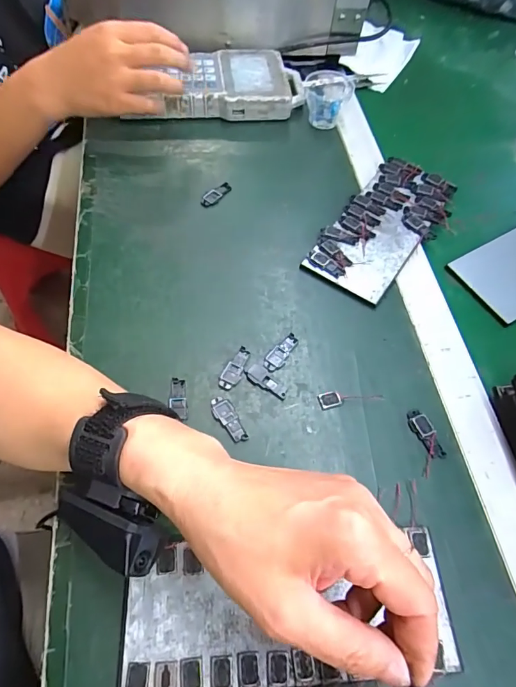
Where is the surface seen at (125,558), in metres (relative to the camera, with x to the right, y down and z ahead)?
(-0.072, 0.116, 0.230)

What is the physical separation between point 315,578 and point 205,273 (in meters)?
0.285

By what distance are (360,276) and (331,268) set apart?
0.028 metres

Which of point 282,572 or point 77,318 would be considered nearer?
point 282,572

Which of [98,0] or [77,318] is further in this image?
[98,0]

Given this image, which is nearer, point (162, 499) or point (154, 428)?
point (162, 499)

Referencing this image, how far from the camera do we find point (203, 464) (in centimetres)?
21.4

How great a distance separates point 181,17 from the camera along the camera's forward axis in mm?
519

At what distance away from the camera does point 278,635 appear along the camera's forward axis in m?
0.175

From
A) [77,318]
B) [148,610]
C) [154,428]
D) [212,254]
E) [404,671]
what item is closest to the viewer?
[404,671]

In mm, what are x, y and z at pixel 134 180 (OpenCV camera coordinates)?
(-132, -174, 455)

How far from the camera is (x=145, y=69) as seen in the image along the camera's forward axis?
1.338ft

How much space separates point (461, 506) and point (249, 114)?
0.466 meters

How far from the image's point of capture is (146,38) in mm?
409

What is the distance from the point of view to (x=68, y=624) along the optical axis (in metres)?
0.262

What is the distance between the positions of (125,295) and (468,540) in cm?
33.4

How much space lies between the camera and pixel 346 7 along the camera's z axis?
1.719 ft

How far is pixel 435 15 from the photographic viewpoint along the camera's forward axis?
703 millimetres

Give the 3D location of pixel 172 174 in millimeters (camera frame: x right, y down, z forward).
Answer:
(-93, -184, 463)

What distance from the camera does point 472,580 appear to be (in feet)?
0.941

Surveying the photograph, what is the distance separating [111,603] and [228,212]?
0.354 meters

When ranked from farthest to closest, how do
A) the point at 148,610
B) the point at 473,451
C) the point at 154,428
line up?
1. the point at 473,451
2. the point at 148,610
3. the point at 154,428

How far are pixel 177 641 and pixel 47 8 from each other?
78.2 cm
